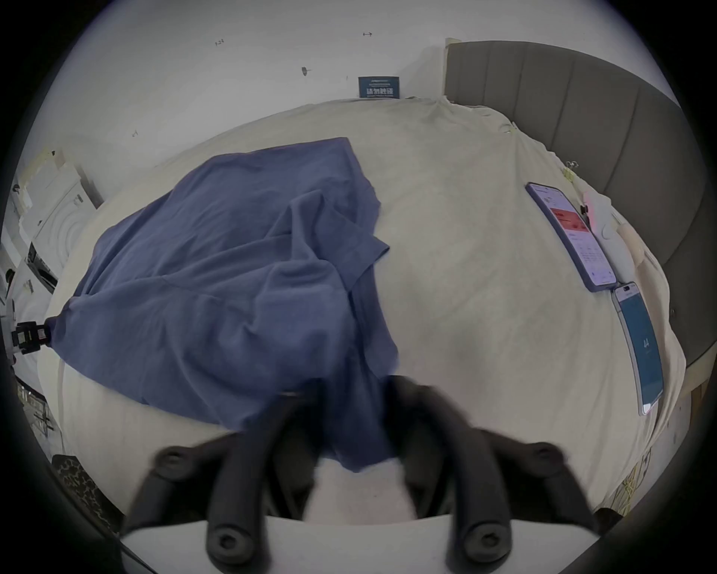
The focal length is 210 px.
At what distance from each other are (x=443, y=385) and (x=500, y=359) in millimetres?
44

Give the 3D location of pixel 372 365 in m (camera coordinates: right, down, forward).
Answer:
(0.008, 0.048, 0.124)

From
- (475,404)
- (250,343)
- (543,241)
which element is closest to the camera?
(475,404)

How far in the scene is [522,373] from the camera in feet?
0.344

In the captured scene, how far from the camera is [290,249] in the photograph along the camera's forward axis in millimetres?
171

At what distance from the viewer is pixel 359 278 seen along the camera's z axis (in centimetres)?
14.8

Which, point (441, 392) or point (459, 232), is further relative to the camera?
point (459, 232)

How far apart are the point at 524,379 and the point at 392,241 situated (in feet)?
0.464

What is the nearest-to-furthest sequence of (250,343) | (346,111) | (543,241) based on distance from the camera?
(250,343) < (543,241) < (346,111)

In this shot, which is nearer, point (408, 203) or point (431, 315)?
point (431, 315)

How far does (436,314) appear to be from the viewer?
0.132 metres

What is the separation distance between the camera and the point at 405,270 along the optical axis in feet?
0.494

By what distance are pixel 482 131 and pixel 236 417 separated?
570 mm

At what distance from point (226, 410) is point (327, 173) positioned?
232 millimetres

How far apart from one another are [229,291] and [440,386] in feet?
0.556

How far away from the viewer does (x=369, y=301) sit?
139mm

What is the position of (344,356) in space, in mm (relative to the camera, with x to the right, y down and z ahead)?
(-9, 40, 121)

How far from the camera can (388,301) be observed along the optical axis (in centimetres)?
14.0

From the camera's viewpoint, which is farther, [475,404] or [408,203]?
[408,203]

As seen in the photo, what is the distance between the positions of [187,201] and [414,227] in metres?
0.306

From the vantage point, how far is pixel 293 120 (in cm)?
45.1

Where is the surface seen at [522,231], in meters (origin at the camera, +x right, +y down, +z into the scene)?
(0.162, -0.055, 0.165)

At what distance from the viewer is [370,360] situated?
4.95 inches
